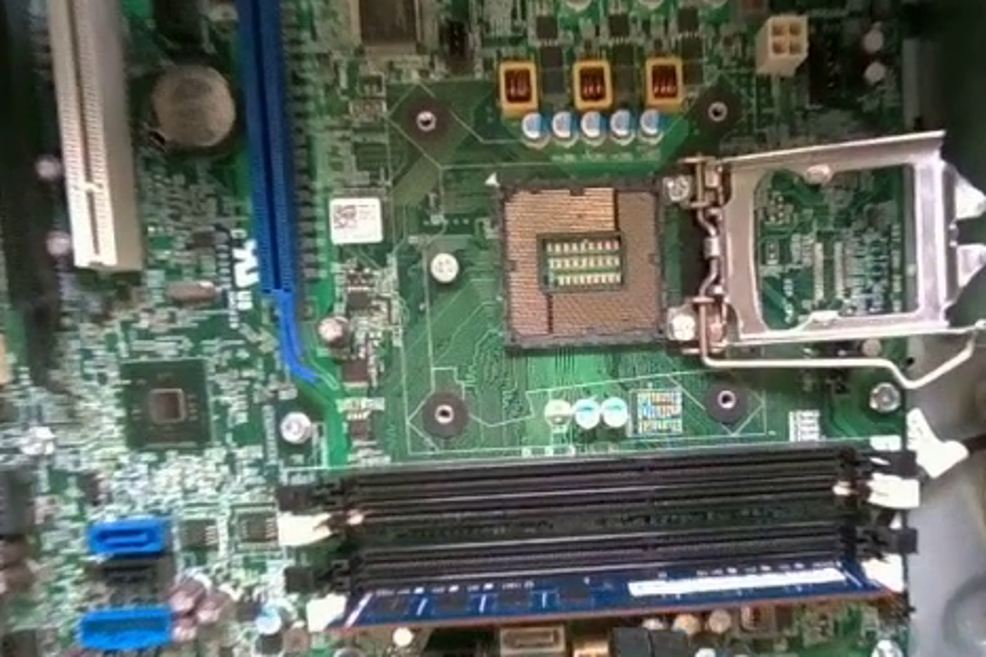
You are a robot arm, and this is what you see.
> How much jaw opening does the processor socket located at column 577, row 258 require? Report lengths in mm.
Around 40 mm, I'd say.
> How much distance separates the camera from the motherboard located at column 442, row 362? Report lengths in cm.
I'd estimate 21.8 cm.
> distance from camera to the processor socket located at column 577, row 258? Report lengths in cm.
Depth: 21.6 cm.
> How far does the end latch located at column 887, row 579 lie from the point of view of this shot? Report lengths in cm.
The depth is 21.2 cm.
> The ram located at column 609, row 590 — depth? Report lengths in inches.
The depth is 8.3 in.
